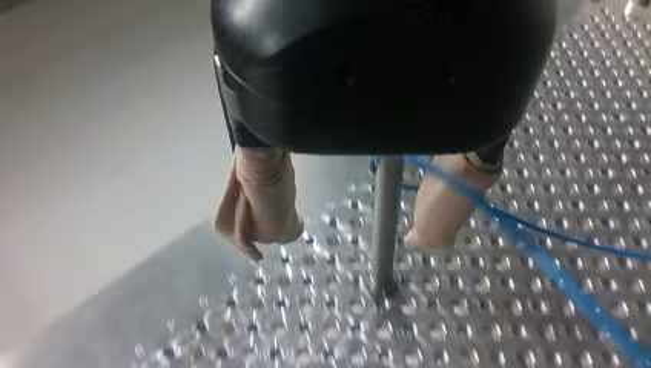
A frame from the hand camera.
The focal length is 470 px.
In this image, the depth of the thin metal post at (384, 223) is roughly twenty-two centimetres.
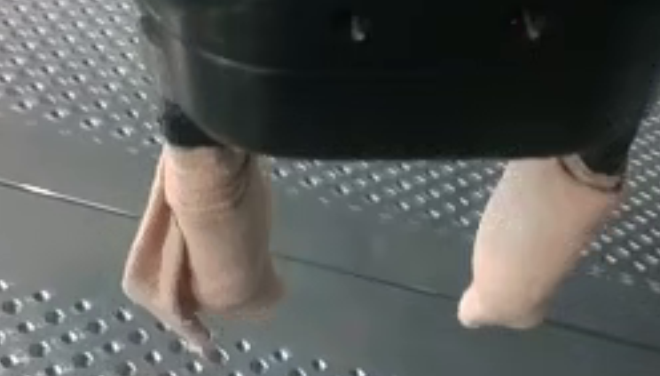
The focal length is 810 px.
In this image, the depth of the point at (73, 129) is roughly forty-nine centimetres.
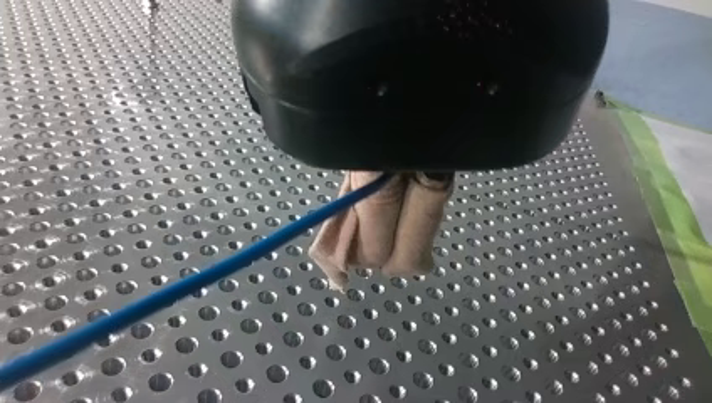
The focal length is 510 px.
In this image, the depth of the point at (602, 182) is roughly forty-five centimetres.
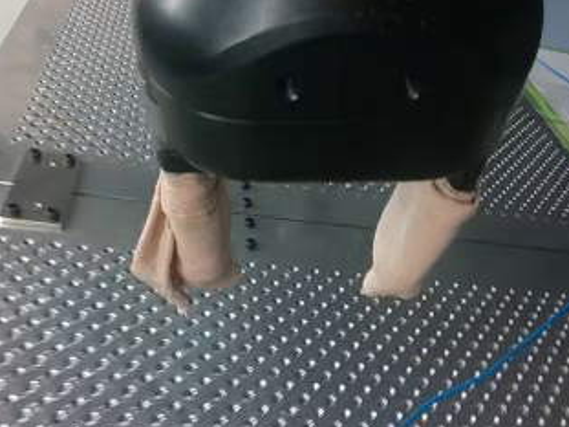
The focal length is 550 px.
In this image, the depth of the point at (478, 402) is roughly forty-three centimetres.
